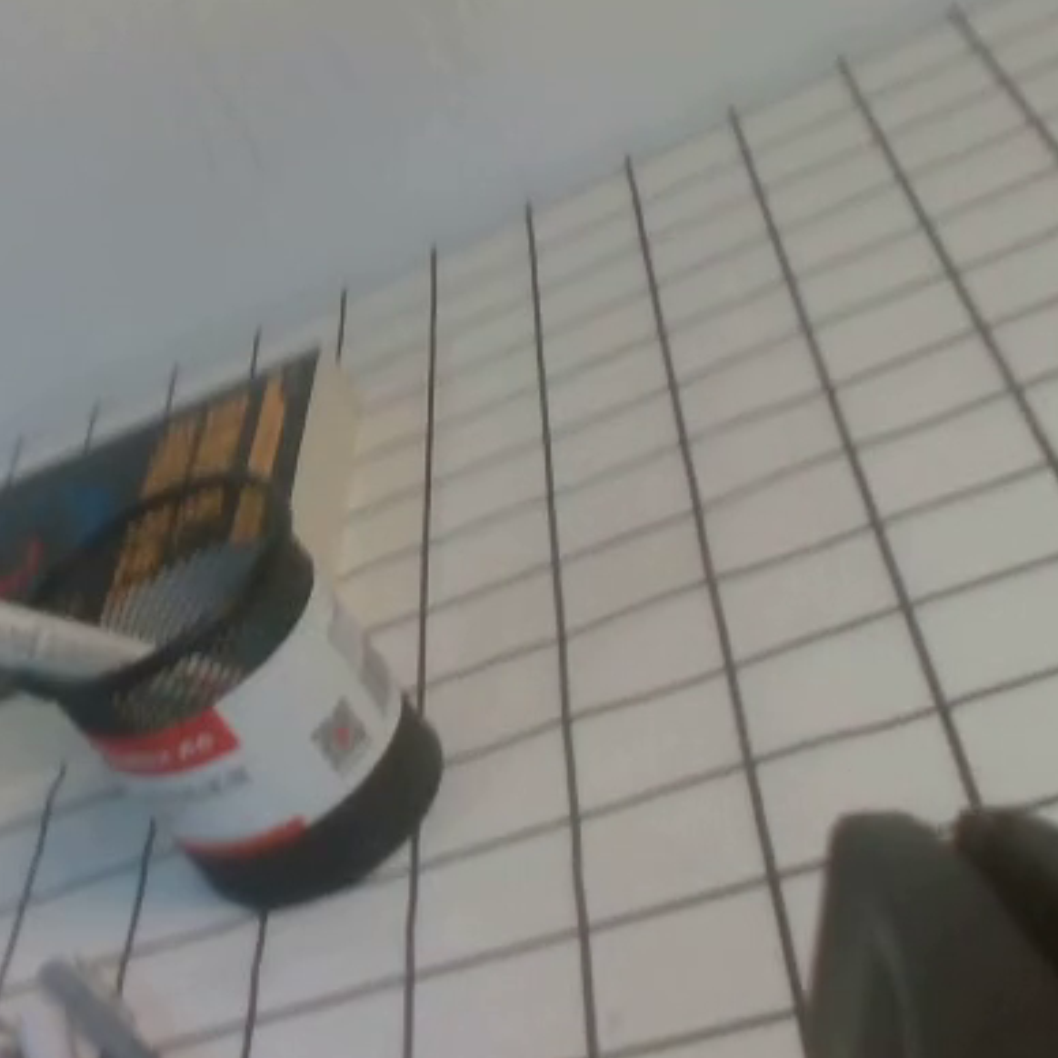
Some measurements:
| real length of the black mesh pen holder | 0.134 m |
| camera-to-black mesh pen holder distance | 0.436 m |
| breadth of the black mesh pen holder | 0.076 m |
